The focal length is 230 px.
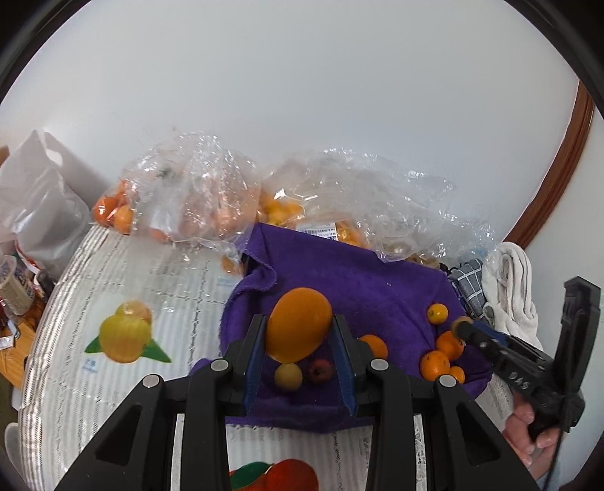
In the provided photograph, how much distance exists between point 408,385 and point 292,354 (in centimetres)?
6.1

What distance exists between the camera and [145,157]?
0.215m

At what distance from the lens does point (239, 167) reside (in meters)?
0.268

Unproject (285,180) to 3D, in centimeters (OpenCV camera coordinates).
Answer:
(-2.0, -11.2, 30.8)

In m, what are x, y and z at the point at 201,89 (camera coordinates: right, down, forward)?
(-0.136, -0.239, 0.237)

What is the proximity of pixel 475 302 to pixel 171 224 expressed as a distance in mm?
493

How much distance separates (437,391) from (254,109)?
13.73 inches

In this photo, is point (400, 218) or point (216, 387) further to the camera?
point (400, 218)

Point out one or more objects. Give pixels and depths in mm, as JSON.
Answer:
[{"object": "red fruit", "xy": [320, 370], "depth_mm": 185}, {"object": "large orange fruit", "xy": [298, 323], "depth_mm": 108}, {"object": "yellow fruit", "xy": [288, 375], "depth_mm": 170}, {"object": "purple towel", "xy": [362, 279], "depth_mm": 314}]

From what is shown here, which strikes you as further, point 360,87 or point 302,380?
point 360,87

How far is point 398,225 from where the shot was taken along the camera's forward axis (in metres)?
0.341

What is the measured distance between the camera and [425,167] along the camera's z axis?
348 mm

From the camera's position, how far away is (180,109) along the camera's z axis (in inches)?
9.90

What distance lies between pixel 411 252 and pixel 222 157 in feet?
0.993

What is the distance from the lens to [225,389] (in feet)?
0.227

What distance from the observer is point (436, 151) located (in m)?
0.326

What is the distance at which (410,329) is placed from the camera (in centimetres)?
27.6
